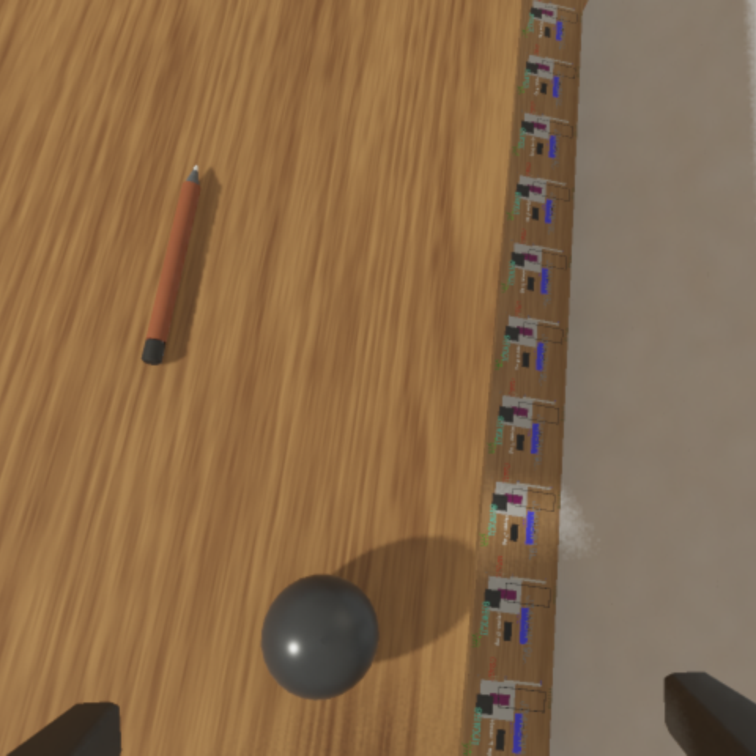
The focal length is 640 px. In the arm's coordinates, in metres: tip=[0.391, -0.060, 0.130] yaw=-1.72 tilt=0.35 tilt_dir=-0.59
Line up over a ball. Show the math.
Ball: pixel (320, 637)
Where the gripper would land: (339, 643)
Error right in the picture ~ -0.006 m
Error up in the picture ~ 0.002 m
Picture right, in the arm's axes = (cos(yaw), sin(yaw)) = (cos(-1.72), sin(-1.72)) = (-0.149, -0.989)
Picture up, in the arm's axes = (-sin(yaw), cos(yaw)) = (0.989, -0.149)
Move = error right * picture right + error up * picture up = -0.006 * (-0.149, -0.989) + 0.002 * (0.989, -0.149) = (0.003, 0.006) m
New position = tip + move = (0.391, -0.060) + (0.003, 0.006) = (0.394, -0.054) m
Distance to move = sqrt(0.003**2 + 0.006**2) = 0.007 m
Lined up before the move (within 0.02 m)? 0.007 < 0.02, so yes
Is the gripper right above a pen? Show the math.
Pen: pixel (172, 271)
Where the gripper would land: (339, 643)
Error right in the picture ~ -0.067 m
Error up in the picture ~ 0.152 m
Picture right, in the arm's axes = (cos(yaw), sin(yaw)) = (cos(-1.72), sin(-1.72)) = (-0.149, -0.989)
Picture up, in the arm's axes = (-sin(yaw), cos(yaw)) = (0.989, -0.149)
Move = error right * picture right + error up * picture up = -0.067 * (-0.149, -0.989) + 0.152 * (0.989, -0.149) = (0.160, 0.044) m
New position = tip + move = (0.391, -0.060) + (0.160, 0.044) = (0.551, -0.016) m
Distance to move = sqrt(0.160**2 + 0.044**2) = 0.166 m
Lined up (within 0.02 m)? 0.166 >= 0.02, so no
